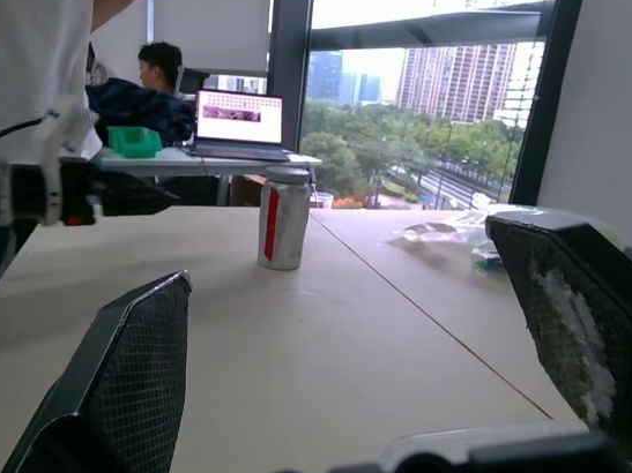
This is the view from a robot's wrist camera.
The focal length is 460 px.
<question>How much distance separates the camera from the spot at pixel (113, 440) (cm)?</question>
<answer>about 6.3 cm</answer>
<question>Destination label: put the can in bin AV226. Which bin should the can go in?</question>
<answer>Bin AV226</answer>
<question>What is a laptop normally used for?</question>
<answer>It is used for computer work such as typing, browsing and running programs.</answer>
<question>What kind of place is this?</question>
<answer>An office-like room with large windows</answer>
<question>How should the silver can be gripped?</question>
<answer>Gently by its sides, kept upright</answer>
